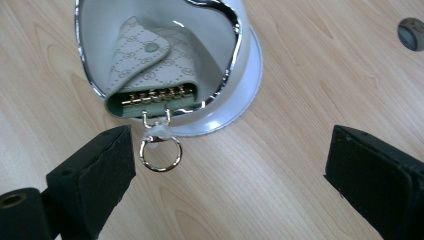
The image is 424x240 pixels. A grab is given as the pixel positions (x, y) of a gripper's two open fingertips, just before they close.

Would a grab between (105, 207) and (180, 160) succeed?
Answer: No

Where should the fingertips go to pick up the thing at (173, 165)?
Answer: [[149, 185], [186, 131]]

